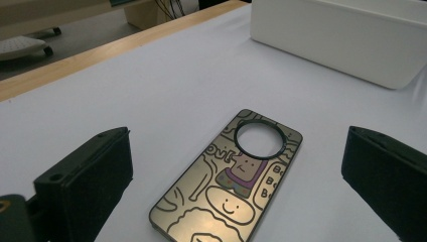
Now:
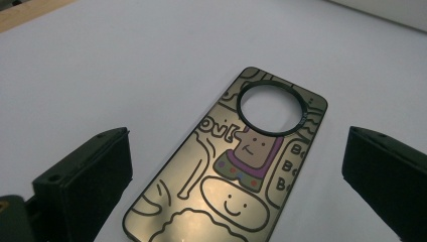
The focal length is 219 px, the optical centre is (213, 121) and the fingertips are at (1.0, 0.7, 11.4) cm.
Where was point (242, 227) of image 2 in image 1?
[234, 221]
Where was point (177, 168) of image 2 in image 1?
[189, 180]
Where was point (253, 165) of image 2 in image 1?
[244, 179]
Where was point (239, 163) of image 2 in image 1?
[234, 177]
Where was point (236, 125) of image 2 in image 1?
[233, 151]
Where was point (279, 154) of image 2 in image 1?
[264, 172]
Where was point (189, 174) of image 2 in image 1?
[198, 184]
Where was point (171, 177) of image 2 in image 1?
[184, 186]
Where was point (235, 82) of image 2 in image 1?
[233, 120]
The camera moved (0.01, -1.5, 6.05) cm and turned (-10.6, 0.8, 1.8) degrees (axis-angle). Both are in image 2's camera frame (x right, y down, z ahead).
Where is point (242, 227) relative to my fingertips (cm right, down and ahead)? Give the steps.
Same point in image 1: (234, 221)
Lens distortion: small
Corrected for the turn = (234, 221) rotated by (10.6, -0.8, -1.8) degrees = (232, 175)
Disparity in y = 175 - 227 = -52 px
Pixels from centre = 175 - 121 = 54 px
Depth = (focal length · move down - pixels from centre · move ahead) / disparity = (219 · (-1.5) - 54 · 6.05) / (-52) = (-328.5 - 326.7) / (-52) = -655.2 / (-52) = 12.6 cm
Right of the camera = (x - centre x) · depth / focal length = (242 - 213) · 12.6 / 219 = 1.7 cm
Down from the camera = (y - centre y) · depth / focal length = (227 - 121) · 12.6 / 219 = 6.1 cm
From the fingertips = (right, down, depth) - fingertips = (1.7, 6.1, 12.6) - (1.0, 0.7, 11.4) = (0.7, 5.4, 1.2) cm
Is that point where the fingertips would close? no
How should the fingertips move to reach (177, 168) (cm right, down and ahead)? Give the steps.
Same point in image 1: (189, 180)
Lens distortion: small
Corrected for the turn = (189, 180) rotated by (10.6, -0.8, -1.8) degrees = (188, 139)
Disparity in y = 139 - 168 = -29 px
Pixels from centre = 139 - 121 = 18 px
Depth = (focal length · move down - pixels from centre · move ahead) / disparity = (219 · (-1.5) - 18 · 6.05) / (-29) = (-328.5 - 108.9) / (-29) = -437.4 / (-29) = 15.1 cm
Right of the camera = (x - centre x) · depth / focal length = (177 - 213) · 15.1 / 219 = -2.5 cm
Down from the camera = (y - centre y) · depth / focal length = (168 - 121) · 15.1 / 219 = 3.2 cm
From the fingertips = (right, down, depth) - fingertips = (-2.5, 3.2, 15.1) - (1.0, 0.7, 11.4) = (-3.5, 2.5, 3.7) cm
Is that point where the fingertips would close? no
